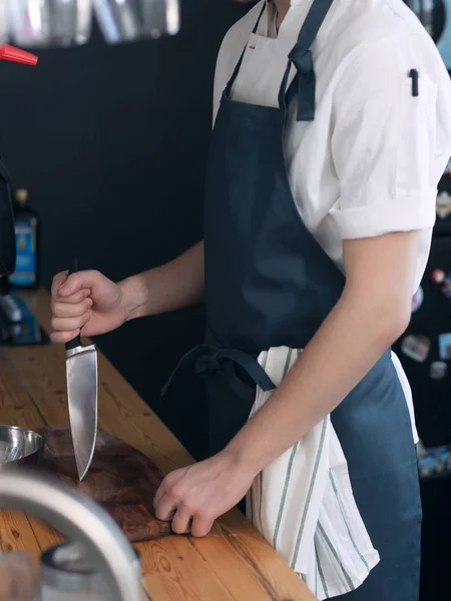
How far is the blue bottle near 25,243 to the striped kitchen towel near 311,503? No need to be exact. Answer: 5 feet
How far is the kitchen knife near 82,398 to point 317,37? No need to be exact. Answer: 2 feet
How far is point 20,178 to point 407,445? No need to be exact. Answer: 5 feet
